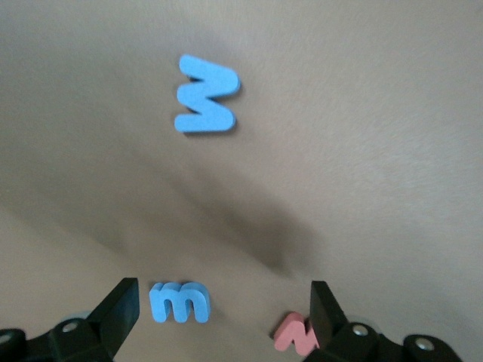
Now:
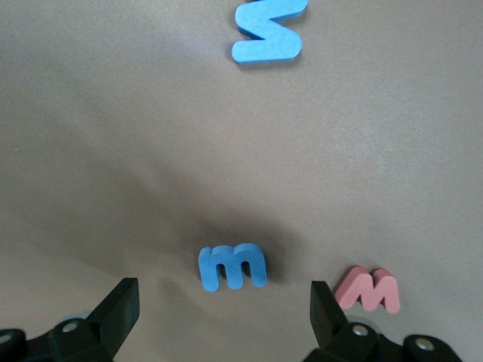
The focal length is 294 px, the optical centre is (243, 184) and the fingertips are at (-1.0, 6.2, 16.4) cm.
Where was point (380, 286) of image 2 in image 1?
[312, 334]
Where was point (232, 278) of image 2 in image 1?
[177, 313]
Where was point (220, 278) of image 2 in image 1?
[168, 312]
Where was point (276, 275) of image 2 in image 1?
[219, 313]
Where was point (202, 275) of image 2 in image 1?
[152, 308]
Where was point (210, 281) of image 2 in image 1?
[159, 313]
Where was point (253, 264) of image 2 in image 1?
[196, 302]
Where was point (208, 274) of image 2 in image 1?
[158, 307]
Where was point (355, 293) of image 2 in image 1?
[288, 338]
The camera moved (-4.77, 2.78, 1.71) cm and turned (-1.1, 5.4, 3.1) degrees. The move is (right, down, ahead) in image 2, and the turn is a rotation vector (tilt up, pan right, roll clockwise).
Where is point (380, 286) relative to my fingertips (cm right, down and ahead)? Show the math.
Same point in image 1: (312, 334)
Lens distortion: small
Corrected for the turn = (312, 334) rotated by (1.1, -5.4, -3.1) degrees = (290, 321)
Parallax in x = 290 − 380 = -90 px
Pixels from centre = 290 − 243 = 47 px
Depth = (focal length × move right − pixels from centre × move ahead) ÷ parallax = (294 × (-4.77) − 47 × 1.71) ÷ (-90) = (-1402.38 − 80.37) ÷ (-90) = -1482.75 ÷ (-90) = 16.5 cm
Right of the camera = (x − centre x) × depth ÷ focal length = (380 − 243) × 16.5 ÷ 294 = 7.7 cm
Down from the camera = (y − centre y) × depth ÷ focal length = (286 − 184) × 16.5 ÷ 294 = 5.7 cm
From the fingertips = (right, down, depth) − fingertips = (7.7, 5.7, 16.5) − (-1.0, 6.2, 16.4) = (8.7, -0.5, 0.1) cm
Would closing now pinch that exact spot? no
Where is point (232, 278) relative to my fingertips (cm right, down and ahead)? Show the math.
Same point in image 1: (177, 313)
Lens distortion: small
Corrected for the turn = (177, 313) rotated by (1.1, -5.4, -3.1) degrees = (155, 314)
Parallax in x = 155 − 232 = -77 px
Pixels from centre = 155 − 243 = -88 px
Depth = (focal length × move right − pixels from centre × move ahead) ÷ parallax = (294 × (-4.77) − (-88) × 1.71) ÷ (-77) = (-1402.38 − (-150.48)) ÷ (-77) = -1251.9 ÷ (-77) = 16.3 cm
Right of the camera = (x − centre x) × depth ÷ focal length = (232 − 243) × 16.3 ÷ 294 = -0.6 cm
Down from the camera = (y − centre y) × depth ÷ focal length = (278 − 184) × 16.3 ÷ 294 = 5.2 cm
From the fingertips = (right, down, depth) − fingertips = (-0.6, 5.2, 16.3) − (-1.0, 6.2, 16.4) = (0.4, -1.0, -0.1) cm
Would closing now pinch that exact spot? yes
